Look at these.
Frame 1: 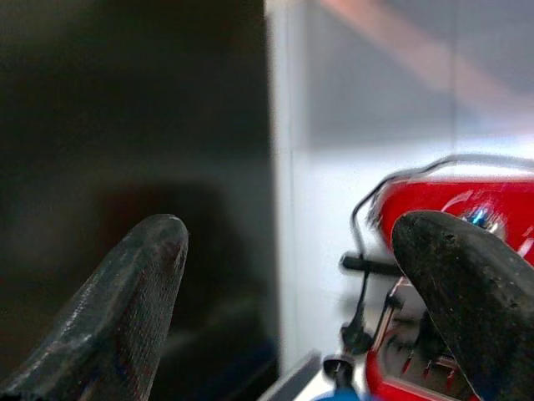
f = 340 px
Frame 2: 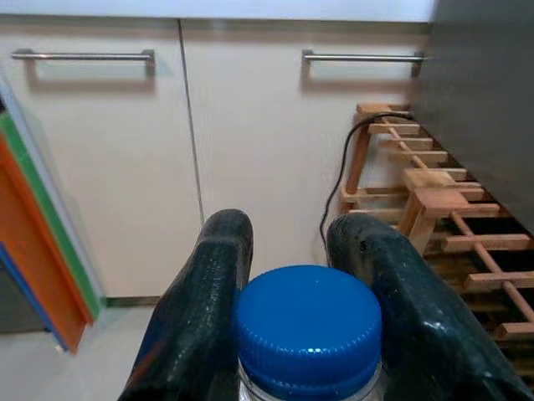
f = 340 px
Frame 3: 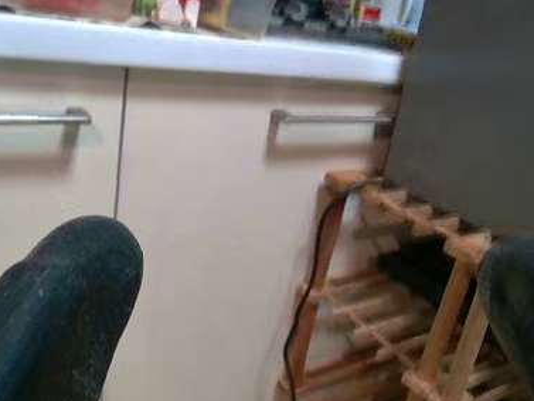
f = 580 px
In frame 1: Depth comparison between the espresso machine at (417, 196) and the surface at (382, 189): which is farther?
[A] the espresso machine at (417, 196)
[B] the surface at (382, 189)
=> B
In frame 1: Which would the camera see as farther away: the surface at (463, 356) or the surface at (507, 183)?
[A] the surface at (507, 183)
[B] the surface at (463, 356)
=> A
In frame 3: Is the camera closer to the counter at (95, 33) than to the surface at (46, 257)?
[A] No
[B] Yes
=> A
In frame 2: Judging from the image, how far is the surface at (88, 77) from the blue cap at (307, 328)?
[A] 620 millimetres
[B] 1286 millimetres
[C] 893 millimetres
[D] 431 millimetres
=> A
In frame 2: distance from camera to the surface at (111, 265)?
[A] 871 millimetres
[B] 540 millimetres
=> A
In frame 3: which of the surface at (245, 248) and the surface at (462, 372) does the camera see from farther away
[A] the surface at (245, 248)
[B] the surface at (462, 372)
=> A
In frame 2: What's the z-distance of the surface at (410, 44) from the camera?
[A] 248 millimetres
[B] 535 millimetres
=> B
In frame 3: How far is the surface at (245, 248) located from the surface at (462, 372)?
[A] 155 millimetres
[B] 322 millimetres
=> B
